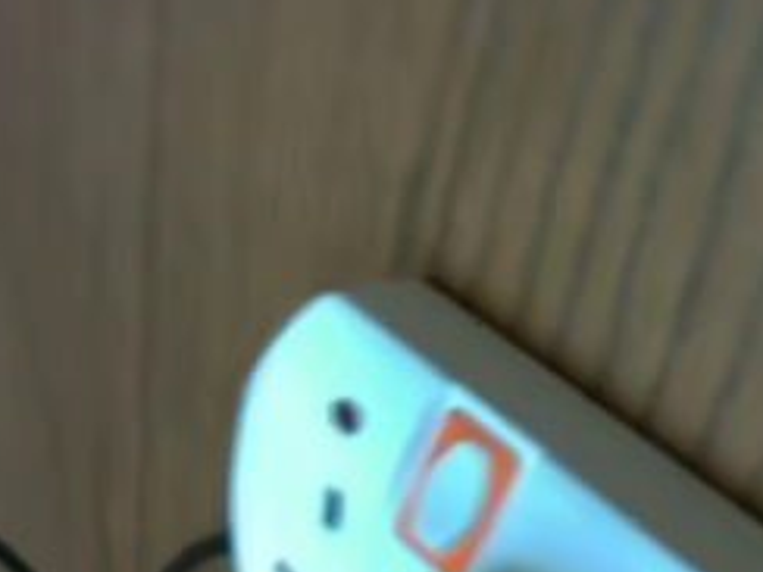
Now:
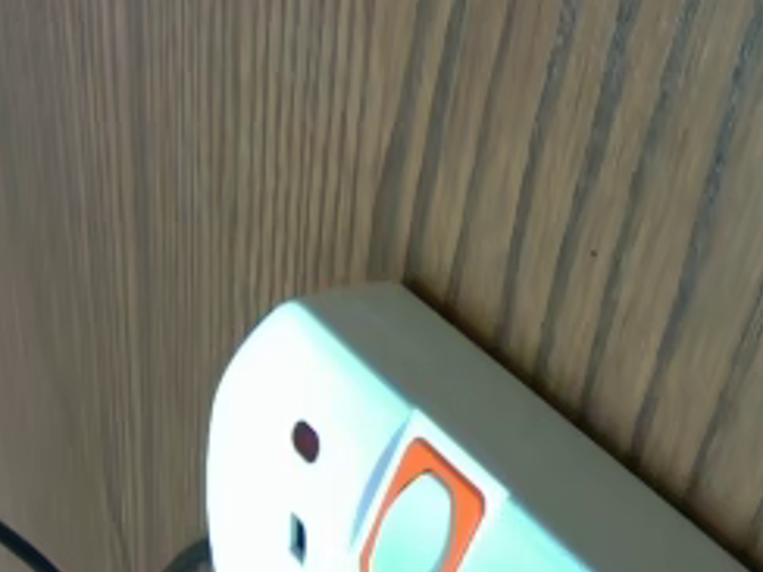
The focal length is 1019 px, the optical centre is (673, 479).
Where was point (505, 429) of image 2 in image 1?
[532, 402]
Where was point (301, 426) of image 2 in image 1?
[342, 402]
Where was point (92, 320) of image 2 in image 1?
[88, 336]
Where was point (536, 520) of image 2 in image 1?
[568, 475]
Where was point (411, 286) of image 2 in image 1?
[432, 281]
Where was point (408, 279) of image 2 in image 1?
[429, 276]
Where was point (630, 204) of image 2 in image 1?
[647, 202]
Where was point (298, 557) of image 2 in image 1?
[331, 527]
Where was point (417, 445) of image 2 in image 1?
[455, 414]
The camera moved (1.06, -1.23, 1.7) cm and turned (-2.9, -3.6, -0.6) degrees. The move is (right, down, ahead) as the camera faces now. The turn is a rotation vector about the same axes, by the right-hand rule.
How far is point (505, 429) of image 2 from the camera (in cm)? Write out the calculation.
Same point in image 1: (532, 402)
Lens distortion: small
With the camera's turn undone = (532, 402) rotated by (2.9, 3.6, 0.6) degrees = (597, 349)
Parallax in x = 597 - 505 = 92 px
Pixels from centre = 597 - 673 = -76 px
Depth = (focal length * move right - pixels from centre * move ahead) / parallax = (1019 * 1.06 - (-76) * 1.7) / 92 = (1080.14 - (-129.2)) / 92 = 1209.34 / 92 = 13.1 cm
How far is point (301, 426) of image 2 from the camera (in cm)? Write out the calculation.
Same point in image 1: (342, 402)
Lens distortion: small
With the camera's turn undone = (342, 402) rotated by (2.9, 3.6, 0.6) degrees = (411, 349)
Parallax in x = 411 - 301 = 110 px
Pixels from centre = 411 - 673 = -262 px
Depth = (focal length * move right - pixels from centre * move ahead) / parallax = (1019 * 1.06 - (-262) * 1.7) / 110 = (1080.14 - (-445.4)) / 110 = 1525.54 / 110 = 13.9 cm
